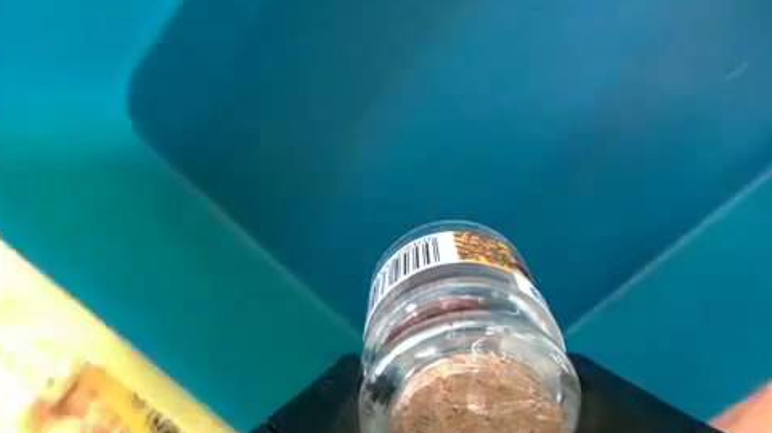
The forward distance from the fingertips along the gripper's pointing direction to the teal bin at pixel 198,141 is 9 cm.
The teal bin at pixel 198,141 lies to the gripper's left.
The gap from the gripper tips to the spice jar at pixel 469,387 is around 3 cm.
